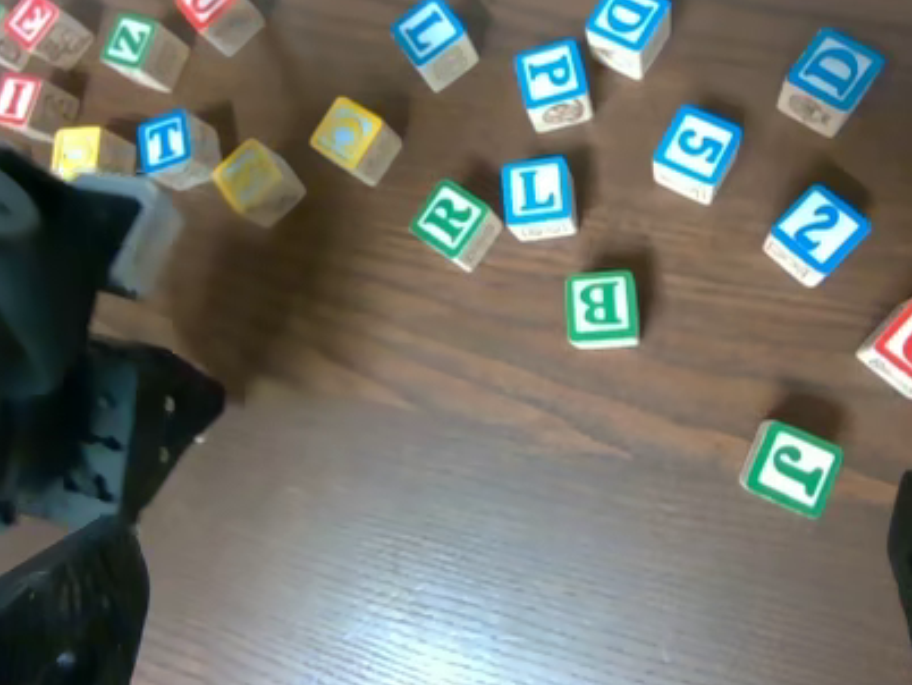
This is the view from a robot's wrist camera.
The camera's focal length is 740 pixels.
Question: If the photo were flipped upside down, which of the cube at x=820, y=232 or the block at x=833, y=73 would end up nearer the top edge?
(A) the cube
(B) the block
Answer: A

Question: Would you need to subtract from the cube at x=820, y=232's x-coordinate to reach the centre's x?
(A) yes
(B) no
Answer: A

